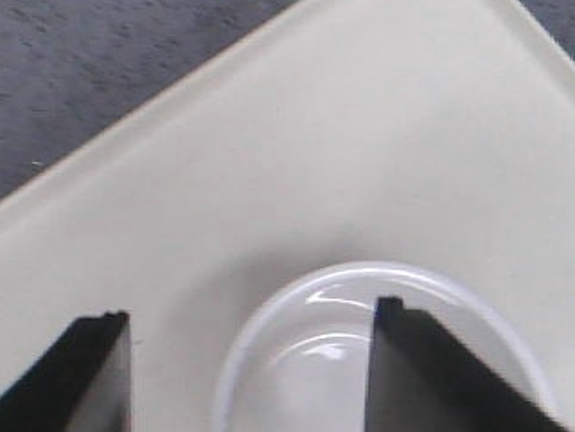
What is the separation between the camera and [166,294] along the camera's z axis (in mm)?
333

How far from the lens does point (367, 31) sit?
0.366 metres

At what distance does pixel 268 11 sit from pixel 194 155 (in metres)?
0.072

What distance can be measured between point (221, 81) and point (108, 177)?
0.194 feet

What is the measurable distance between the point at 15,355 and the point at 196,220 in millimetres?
83

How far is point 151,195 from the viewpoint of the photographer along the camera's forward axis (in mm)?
341

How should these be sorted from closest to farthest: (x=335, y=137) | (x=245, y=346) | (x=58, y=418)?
(x=58, y=418), (x=245, y=346), (x=335, y=137)

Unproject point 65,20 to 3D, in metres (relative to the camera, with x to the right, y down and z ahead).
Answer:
(-0.092, -0.081, 0.359)

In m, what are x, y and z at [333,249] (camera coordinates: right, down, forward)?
(0.018, 0.013, 0.343)

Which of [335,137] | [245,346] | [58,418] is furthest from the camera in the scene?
[335,137]

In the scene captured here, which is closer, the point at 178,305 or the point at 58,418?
the point at 58,418

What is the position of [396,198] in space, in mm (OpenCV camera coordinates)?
(43, -7, 350)

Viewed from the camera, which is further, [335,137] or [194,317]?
[335,137]

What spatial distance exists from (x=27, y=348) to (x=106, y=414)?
23.5cm

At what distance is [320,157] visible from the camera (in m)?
0.351

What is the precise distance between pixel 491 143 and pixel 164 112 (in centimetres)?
13.3

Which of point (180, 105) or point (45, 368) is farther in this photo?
point (180, 105)

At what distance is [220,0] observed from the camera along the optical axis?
36.7 cm

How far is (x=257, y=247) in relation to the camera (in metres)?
0.340

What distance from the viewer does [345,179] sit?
350 millimetres

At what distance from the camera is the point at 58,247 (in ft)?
1.091

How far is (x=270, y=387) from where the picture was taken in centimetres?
32.8
